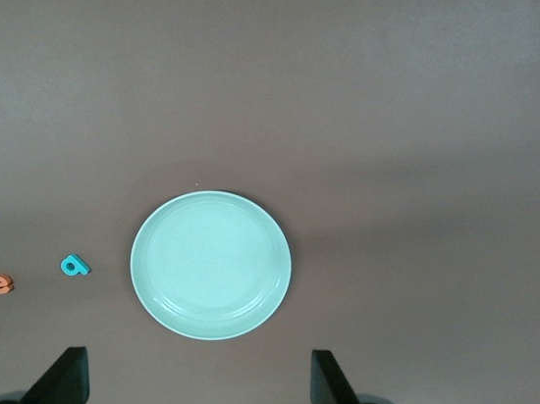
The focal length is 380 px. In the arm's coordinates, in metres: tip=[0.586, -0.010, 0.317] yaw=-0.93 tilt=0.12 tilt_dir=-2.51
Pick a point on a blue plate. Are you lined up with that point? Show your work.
Blue plate: pixel (211, 258)
Going straight down, the gripper lands at: (217, 208)
Error right in the image ≈ -0.008 m
Error up in the image ≈ -0.066 m
Image right, in the arm's axes = (cos(yaw), sin(yaw)) = (cos(-0.93), sin(-0.93)) = (0.598, -0.802)
Image up, in the arm's axes = (-sin(yaw), cos(yaw)) = (0.802, 0.598)
Move = error right · image right + error up · image up = -0.008 · (0.598, -0.802) + (-0.066) · (0.802, 0.598) = (-0.058, -0.033) m
Goal = tip + move = (0.586, -0.010) + (-0.058, -0.033) = (0.528, -0.043) m
Length of the move = √((-0.058)² + (-0.033)²) = 0.067 m
Lined up (within 0.02 m)? 0.067 ≥ 0.02, so no
